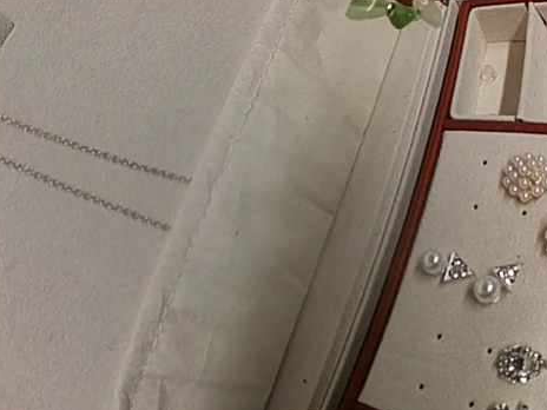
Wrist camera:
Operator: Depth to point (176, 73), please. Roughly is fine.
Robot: About 0.11 meters.
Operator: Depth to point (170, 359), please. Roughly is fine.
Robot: About 0.11 meters.
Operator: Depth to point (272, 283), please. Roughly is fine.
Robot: About 0.13 meters.
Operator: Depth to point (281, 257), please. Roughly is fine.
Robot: About 0.13 meters.
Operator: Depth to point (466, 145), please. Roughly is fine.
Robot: About 0.11 meters.
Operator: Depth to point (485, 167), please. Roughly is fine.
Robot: About 0.11 meters.
